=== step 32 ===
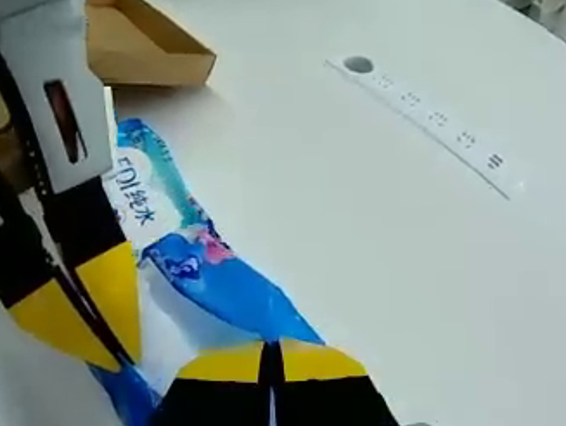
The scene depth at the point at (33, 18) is 3 in.
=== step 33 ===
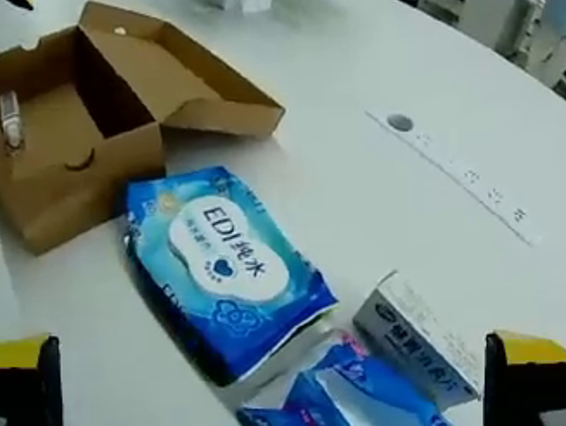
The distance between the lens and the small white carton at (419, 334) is 9 in.
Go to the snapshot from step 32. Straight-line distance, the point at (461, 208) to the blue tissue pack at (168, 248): 11 in.
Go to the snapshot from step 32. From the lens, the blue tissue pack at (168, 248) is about 6 in away.
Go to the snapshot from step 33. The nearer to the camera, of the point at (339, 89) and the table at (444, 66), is the point at (339, 89).
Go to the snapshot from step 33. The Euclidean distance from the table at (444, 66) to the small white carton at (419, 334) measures 24 in.
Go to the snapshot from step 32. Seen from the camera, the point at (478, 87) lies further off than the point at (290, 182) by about 4 in.
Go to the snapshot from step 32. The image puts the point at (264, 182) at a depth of 13 in.
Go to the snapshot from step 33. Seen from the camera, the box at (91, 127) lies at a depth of 16 in.
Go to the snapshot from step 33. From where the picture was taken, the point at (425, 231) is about 15 in away.
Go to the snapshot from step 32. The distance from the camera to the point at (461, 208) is 13 in.
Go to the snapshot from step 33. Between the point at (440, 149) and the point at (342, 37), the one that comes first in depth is the point at (440, 149).
